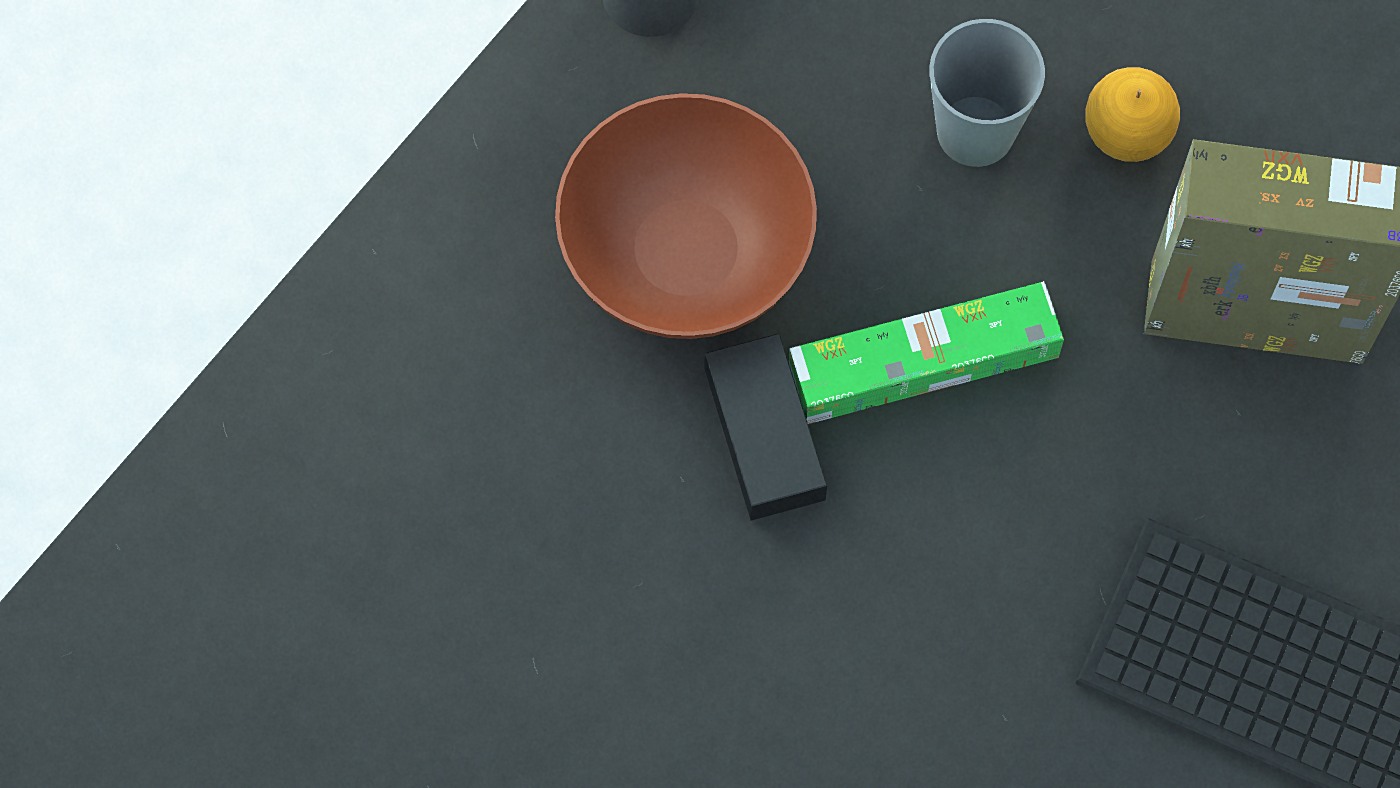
What depth does the camera see the box at pixel (765, 427) at?
A: 2.44 m B: 4.33 m C: 1.38 m
A: 2.44 m
What depth does the camera see the bowl at pixel (686, 215) at?
A: 2.53 m B: 1.17 m
A: 2.53 m
What depth does the camera see point (1303, 628) at?
A: 2.42 m B: 1.55 m
A: 2.42 m
What depth does the camera see point (659, 34) at?
A: 1.66 m B: 0.69 m C: 2.58 m D: 1.07 m
C: 2.58 m
What depth does the camera see point (481, 398) at?
A: 1.27 m B: 0.65 m C: 2.49 m D: 4.89 m
C: 2.49 m
